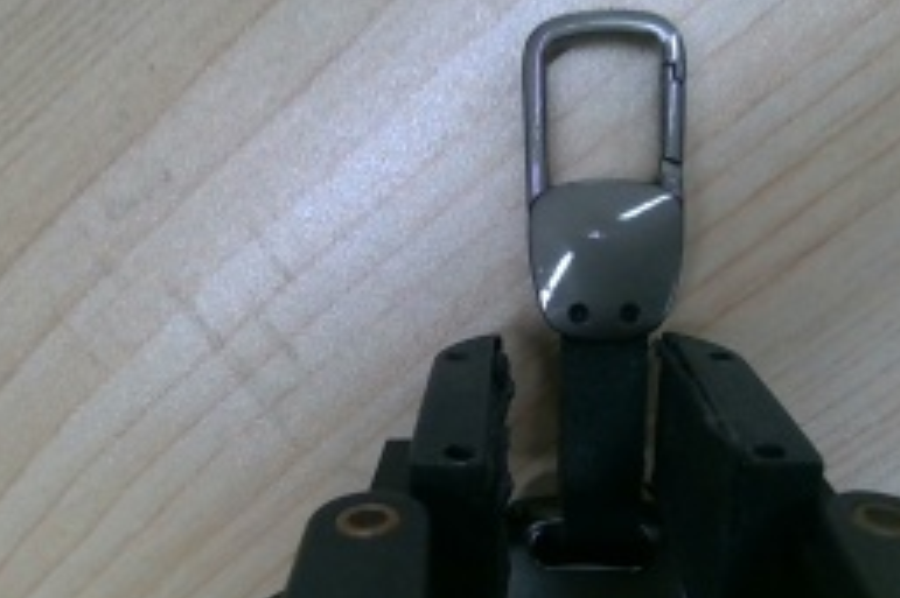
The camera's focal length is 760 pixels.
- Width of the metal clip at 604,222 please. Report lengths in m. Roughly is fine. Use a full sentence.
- The width of the metal clip at 604,222 is 0.02 metres.
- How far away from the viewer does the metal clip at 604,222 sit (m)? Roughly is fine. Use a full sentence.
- Measured from the camera, the metal clip at 604,222 is 0.09 metres away.
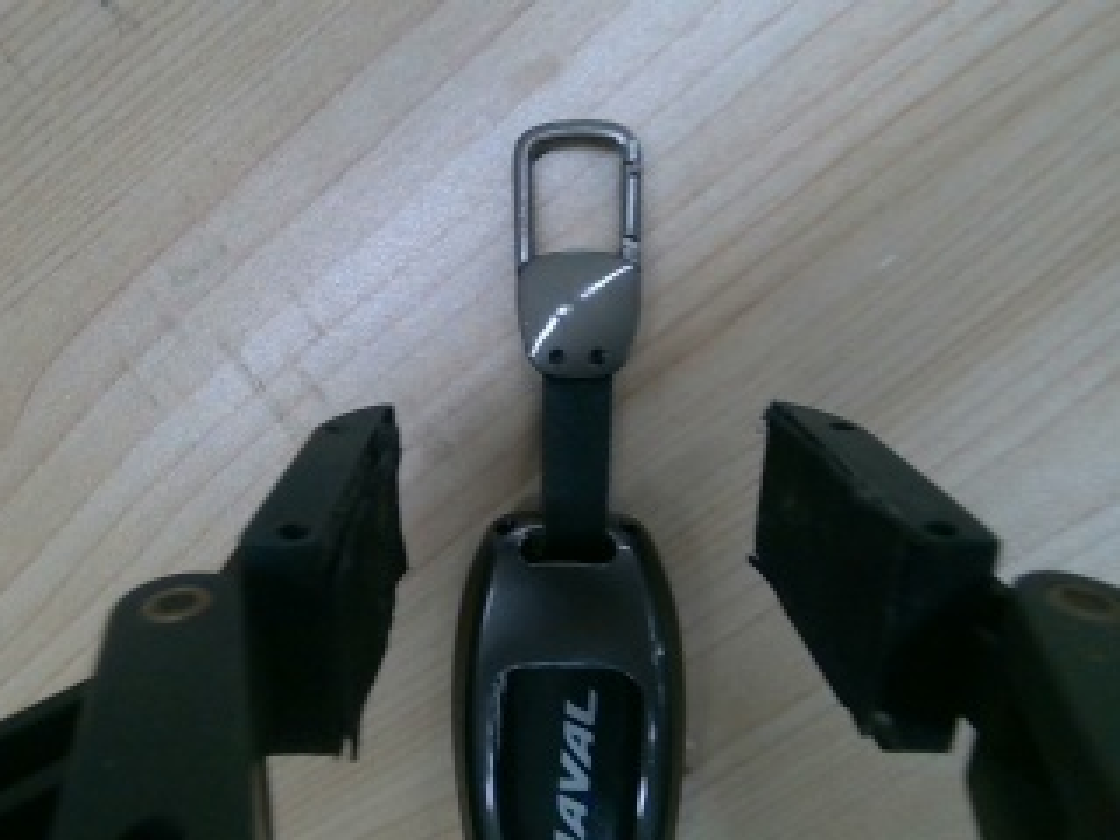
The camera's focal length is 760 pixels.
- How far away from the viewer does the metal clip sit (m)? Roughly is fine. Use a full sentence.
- Measured from the camera, the metal clip is 0.13 metres away.
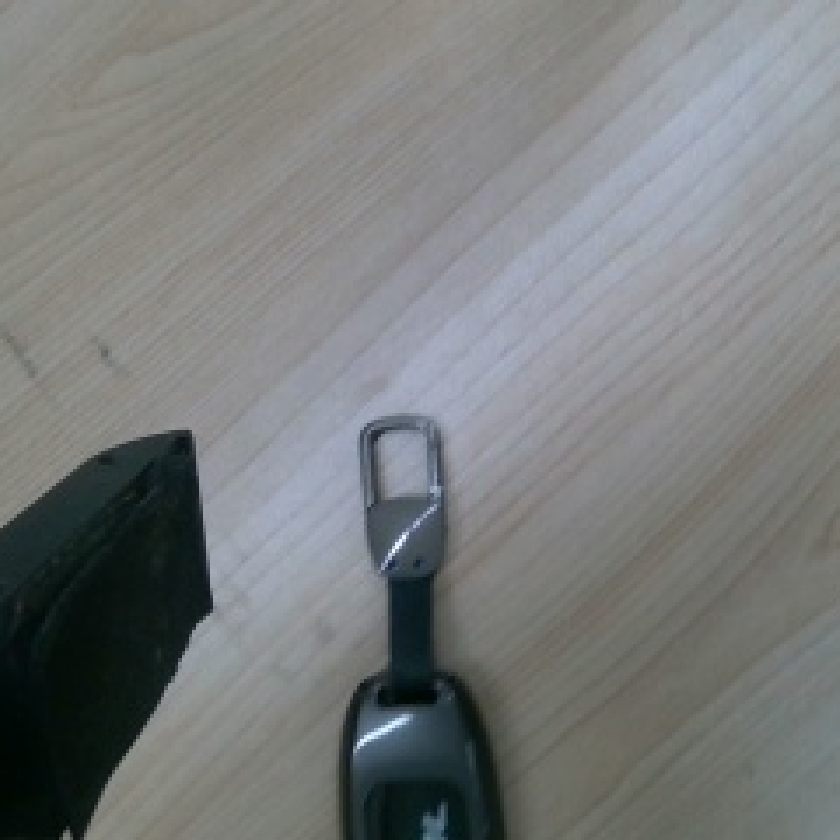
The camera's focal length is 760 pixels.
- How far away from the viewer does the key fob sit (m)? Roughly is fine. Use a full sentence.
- Measured from the camera, the key fob is 0.18 metres away.
